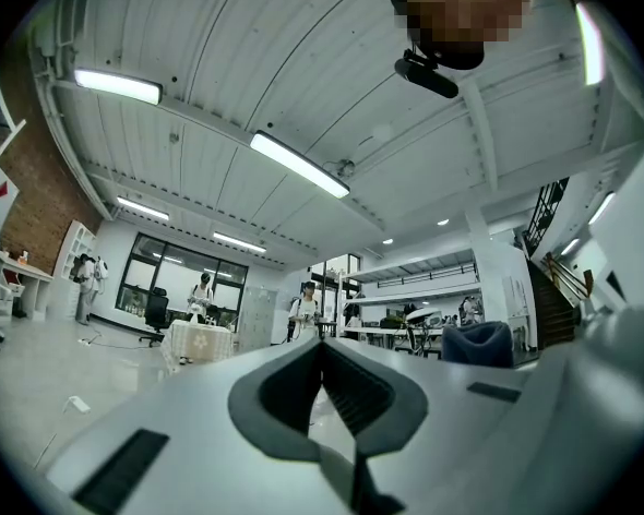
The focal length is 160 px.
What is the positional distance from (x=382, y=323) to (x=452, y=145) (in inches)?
97.60

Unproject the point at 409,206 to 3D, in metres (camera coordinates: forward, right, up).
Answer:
(2.461, 1.448, 0.833)

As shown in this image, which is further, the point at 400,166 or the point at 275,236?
the point at 275,236

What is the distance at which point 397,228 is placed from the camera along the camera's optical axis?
9.151 feet

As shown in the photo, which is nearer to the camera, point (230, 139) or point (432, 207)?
point (230, 139)

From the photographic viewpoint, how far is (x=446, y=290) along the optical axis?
1.465 metres

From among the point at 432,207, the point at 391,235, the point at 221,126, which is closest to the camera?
the point at 221,126

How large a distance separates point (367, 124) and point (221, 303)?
17.623 feet

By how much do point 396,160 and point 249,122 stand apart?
174.1cm

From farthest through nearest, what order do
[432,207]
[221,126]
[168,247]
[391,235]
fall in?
[168,247] > [391,235] > [432,207] > [221,126]

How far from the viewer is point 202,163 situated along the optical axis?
1.821 metres

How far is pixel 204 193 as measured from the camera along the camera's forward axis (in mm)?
2418

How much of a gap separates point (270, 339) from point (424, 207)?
5.138 m

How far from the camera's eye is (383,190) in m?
2.220

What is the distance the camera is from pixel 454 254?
161.3 cm

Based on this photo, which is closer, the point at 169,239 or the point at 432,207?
the point at 432,207

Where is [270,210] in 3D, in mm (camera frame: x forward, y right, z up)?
(2861, -949, 873)

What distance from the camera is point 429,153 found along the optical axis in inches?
60.42

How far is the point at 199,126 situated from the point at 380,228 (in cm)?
295.8

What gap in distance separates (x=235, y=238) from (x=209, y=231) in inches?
47.87

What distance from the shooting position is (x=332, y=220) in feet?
10.004

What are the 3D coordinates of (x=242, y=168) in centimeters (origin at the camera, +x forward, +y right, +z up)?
(197.0, -109.2, 123.5)

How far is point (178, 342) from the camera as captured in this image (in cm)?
151.9
